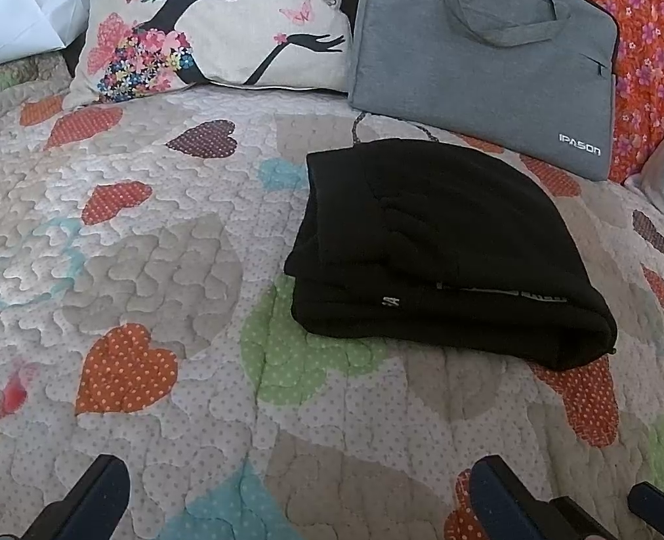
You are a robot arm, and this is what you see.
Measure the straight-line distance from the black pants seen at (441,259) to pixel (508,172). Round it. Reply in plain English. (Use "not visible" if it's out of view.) Roughly 15cm.
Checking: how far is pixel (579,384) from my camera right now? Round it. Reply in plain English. I'd say 22cm.
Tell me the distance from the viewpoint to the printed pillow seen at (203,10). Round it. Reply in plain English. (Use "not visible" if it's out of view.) About 39cm.
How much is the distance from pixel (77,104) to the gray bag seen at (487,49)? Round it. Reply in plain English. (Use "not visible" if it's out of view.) About 51cm, straight-line.
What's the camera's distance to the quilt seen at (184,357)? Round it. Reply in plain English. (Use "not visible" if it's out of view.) 19cm.
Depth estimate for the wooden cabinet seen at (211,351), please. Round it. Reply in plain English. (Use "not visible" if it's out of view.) not visible
